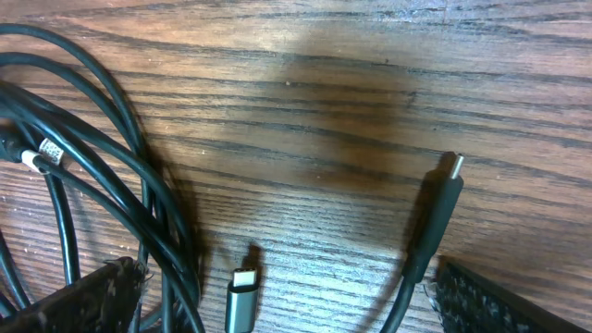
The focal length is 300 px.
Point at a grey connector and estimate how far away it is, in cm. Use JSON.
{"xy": [241, 295], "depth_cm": 10.9}
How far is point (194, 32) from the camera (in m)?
0.096
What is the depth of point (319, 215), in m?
0.102
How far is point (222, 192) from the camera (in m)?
0.108
